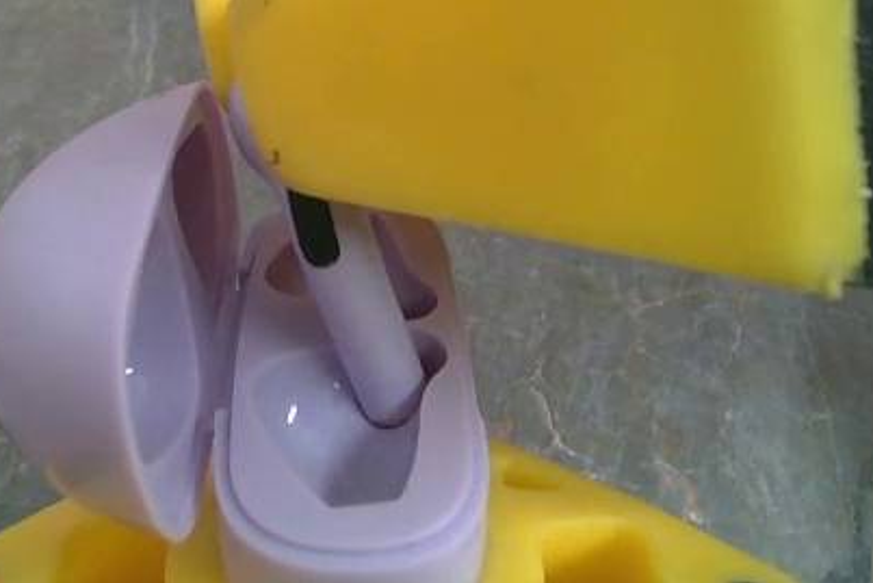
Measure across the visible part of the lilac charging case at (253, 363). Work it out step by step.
Actual size ≈ 4.2 cm
Edge pixels: (37, 170), (477, 565)
Size in pixels = √((477 − 37)² + (565 − 170)²) = 591 px
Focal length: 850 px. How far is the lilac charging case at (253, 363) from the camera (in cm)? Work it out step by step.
Depth = focal length × actual size / size in pixels = 850 × 4.2 / 591 = 6.0 cm
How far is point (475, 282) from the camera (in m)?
0.478
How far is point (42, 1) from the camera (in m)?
0.652
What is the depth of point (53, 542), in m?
0.067
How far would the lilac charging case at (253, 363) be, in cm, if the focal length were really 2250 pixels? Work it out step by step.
Depth = focal length × actual size / size in pixels = 2250 × 4.2 / 591 = 16.0 cm
